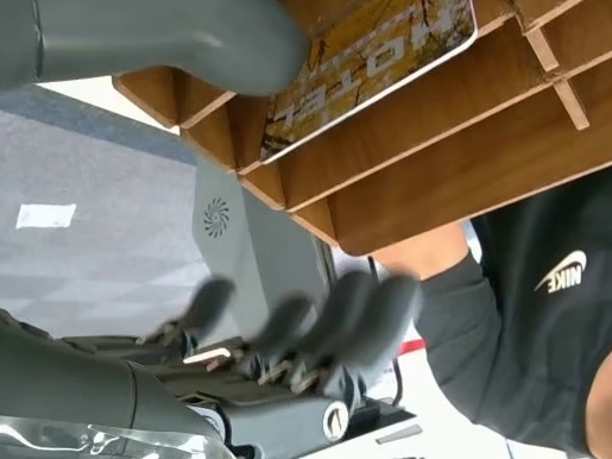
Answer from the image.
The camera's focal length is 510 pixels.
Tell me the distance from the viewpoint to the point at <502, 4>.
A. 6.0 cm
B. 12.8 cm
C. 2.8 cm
B
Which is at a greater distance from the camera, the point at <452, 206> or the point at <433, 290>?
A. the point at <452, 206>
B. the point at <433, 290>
B
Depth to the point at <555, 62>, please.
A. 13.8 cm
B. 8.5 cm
A
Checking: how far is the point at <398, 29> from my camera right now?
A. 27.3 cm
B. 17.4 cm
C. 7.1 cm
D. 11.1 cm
D
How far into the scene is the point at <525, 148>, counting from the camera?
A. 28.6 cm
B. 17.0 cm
B
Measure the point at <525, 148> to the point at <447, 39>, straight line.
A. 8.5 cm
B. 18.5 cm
A
